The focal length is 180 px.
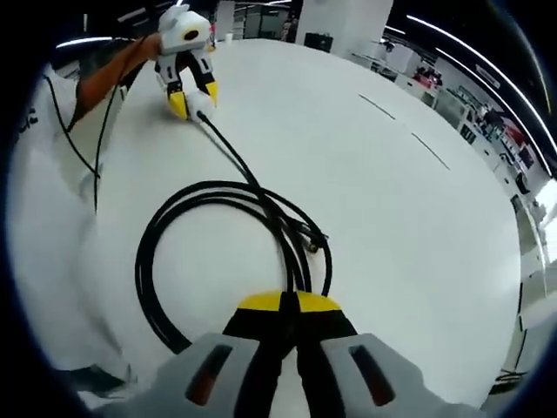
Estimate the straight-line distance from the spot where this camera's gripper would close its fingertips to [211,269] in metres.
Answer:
0.071

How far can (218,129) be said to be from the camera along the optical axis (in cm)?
22.0

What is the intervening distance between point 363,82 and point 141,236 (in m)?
0.759

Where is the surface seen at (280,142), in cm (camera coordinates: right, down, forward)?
(-1.0, -8.8, 21.9)

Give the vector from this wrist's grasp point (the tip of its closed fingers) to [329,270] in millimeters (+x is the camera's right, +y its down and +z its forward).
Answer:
(19, -12, 5)

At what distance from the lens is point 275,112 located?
26.1 cm

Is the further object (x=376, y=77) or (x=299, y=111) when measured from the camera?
(x=376, y=77)

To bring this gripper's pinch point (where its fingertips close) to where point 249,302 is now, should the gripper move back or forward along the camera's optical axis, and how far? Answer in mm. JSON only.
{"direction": "back", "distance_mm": 39}

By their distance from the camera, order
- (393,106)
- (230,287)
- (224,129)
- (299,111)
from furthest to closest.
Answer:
(393,106) > (299,111) > (224,129) > (230,287)

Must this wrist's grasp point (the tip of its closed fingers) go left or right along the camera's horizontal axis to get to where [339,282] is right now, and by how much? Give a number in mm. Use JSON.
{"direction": "right", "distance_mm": 30}

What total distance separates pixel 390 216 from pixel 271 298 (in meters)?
0.156

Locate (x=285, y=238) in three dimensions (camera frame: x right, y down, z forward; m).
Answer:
(-0.003, 0.020, 0.147)

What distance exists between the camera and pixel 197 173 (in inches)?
6.87

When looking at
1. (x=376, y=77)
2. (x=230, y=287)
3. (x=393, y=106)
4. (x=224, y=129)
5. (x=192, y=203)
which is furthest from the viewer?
(x=376, y=77)

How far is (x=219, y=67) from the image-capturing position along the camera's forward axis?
41.7cm

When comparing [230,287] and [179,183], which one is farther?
[179,183]

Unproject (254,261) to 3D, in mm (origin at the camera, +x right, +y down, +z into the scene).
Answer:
(-27, 38, 137)

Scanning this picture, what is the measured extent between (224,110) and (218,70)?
11.93 inches

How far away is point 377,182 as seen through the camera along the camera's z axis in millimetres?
208

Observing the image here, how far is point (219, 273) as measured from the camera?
0.127 meters

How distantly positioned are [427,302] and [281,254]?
16.1cm

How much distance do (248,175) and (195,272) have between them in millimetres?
105

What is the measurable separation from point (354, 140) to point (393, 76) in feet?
11.527

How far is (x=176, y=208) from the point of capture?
0.145 m

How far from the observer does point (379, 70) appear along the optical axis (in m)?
2.309

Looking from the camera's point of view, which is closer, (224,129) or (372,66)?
(224,129)

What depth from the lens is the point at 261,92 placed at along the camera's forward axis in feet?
1.000
